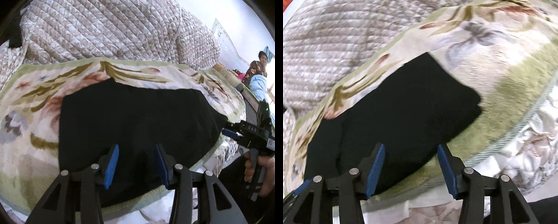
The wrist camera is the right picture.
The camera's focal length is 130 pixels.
More than 0.1 metres between the camera and the pants @ (400, 115)? yes
I want to know how far pixel (343, 92) is from the camera. The camera is separated from pixel (343, 92) by 0.375 metres.
Could you check which is nearer to the camera, pixel (334, 140) or pixel (506, 92)? Out of pixel (334, 140) and pixel (506, 92), closest to the camera is pixel (506, 92).
Say which is nearer to the lens: pixel (419, 8) or pixel (443, 14). Of pixel (419, 8) and pixel (443, 14), the lower depth value goes to pixel (443, 14).
What's the z-distance of pixel (441, 69) from the camera? The estimated depth of pixel (441, 69) from the camera is 0.186 metres.
distance from camera to pixel (458, 202)? The distance from the camera to pixel (458, 202) comes out to 0.113 metres.
